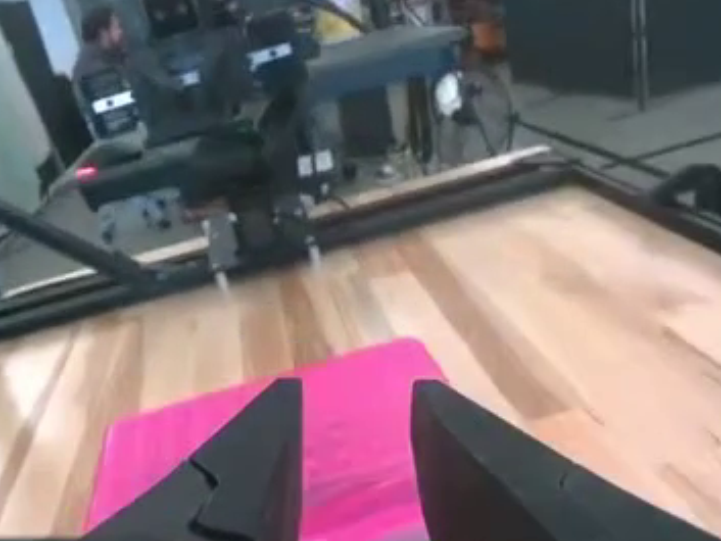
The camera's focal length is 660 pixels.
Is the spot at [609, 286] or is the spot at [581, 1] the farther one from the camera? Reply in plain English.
The spot at [581, 1], by depth.

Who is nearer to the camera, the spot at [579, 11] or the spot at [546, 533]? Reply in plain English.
Going with the spot at [546, 533].

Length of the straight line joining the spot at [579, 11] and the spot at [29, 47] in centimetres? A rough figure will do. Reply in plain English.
Somewhere around 331cm.

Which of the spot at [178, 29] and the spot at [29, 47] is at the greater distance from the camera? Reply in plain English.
The spot at [29, 47], I'd say.

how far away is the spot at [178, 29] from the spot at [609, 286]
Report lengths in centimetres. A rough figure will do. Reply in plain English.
Approximately 41cm.

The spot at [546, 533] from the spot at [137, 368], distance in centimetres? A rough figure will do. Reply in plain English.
Approximately 57cm.

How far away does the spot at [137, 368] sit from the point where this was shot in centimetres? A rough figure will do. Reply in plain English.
59cm from the camera.

